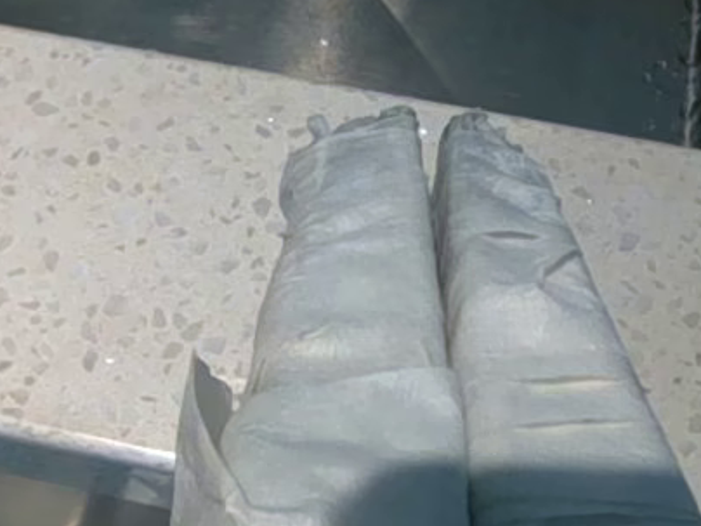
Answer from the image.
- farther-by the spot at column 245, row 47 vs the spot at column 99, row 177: 0.293 meters.
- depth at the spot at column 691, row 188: 0.268 meters.
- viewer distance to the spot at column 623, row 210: 0.265 meters.
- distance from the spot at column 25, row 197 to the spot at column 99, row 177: 0.018 meters.
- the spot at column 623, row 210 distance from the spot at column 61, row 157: 0.133 meters.
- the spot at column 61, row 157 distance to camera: 0.262 meters.
